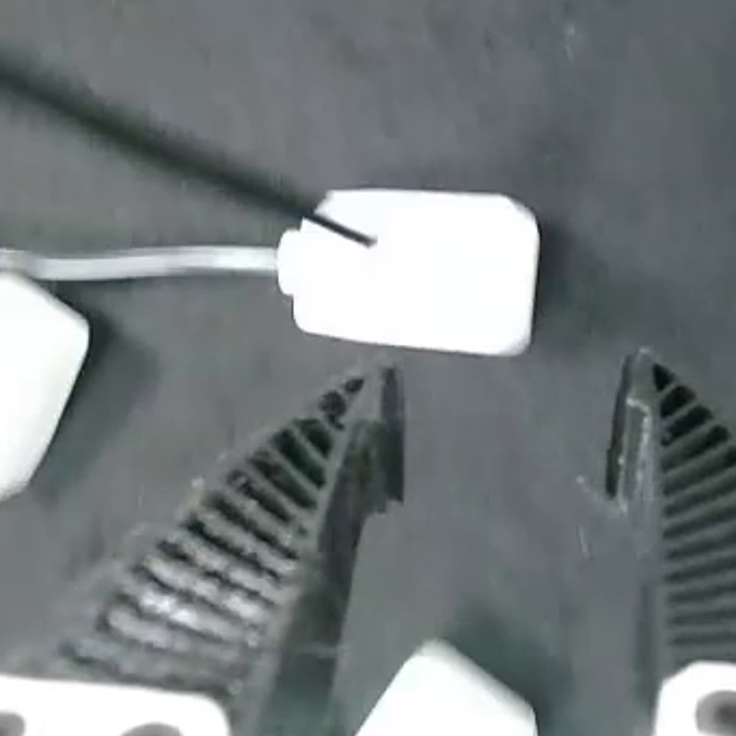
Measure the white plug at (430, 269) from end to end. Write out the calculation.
True size: about 5.6 cm
Opposite edges: (277, 256), (535, 278)
Size in the image = sqrt((535 - 277)^2 + (278 - 256)^2) = 259 px
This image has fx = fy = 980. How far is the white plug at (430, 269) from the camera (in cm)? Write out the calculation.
Distance from the camera = focal length * true size / size in the image = 980 * 5.6 / 259 = 21.2 cm
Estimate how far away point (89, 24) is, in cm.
24.6
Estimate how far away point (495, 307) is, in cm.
19.8
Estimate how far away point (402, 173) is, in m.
0.219
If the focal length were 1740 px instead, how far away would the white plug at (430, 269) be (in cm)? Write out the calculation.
Distance from the camera = focal length * true size / size in the image = 1740 * 5.6 / 259 = 37.6 cm
